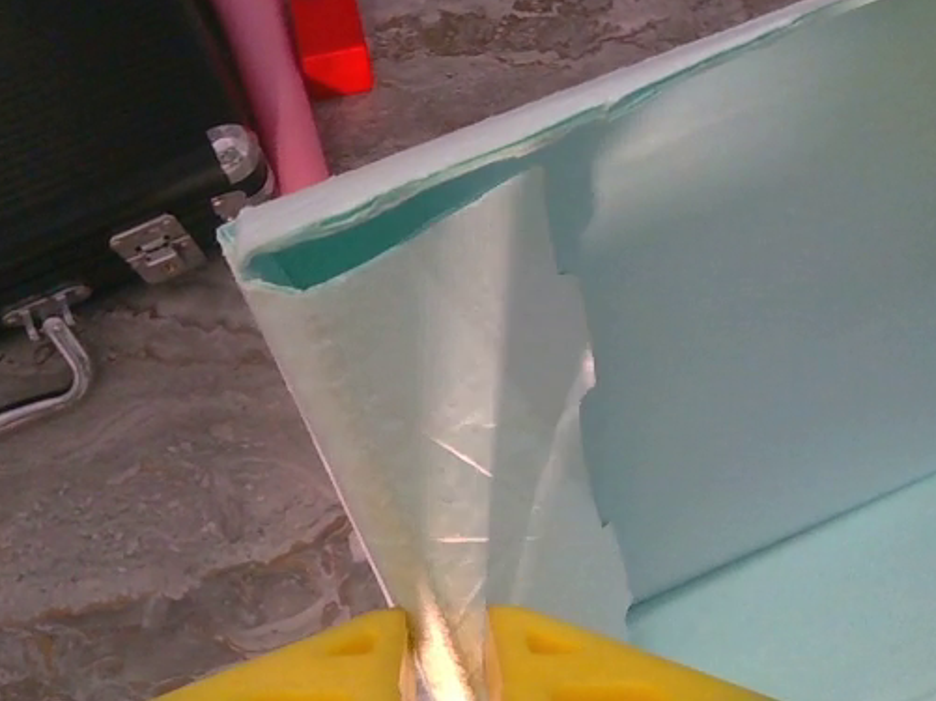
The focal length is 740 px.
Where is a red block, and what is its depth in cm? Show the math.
Position in the image: (327, 25)
Opposite edges: (294, 30), (360, 16)
Size in the image = √((360 − 294)² + (30 − 16)²) = 67 px
Physical size ≈ 3.0 cm
Distance = focal length × physical size ÷ size in the image = 740 × 3.0 ÷ 67 = 33.1 cm
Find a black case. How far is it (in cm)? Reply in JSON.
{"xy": [32, 86], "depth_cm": 28.0}
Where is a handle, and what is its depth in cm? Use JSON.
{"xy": [12, 417], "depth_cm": 30.0}
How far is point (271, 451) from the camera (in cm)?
30.2
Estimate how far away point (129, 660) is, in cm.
28.0
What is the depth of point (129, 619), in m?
0.285
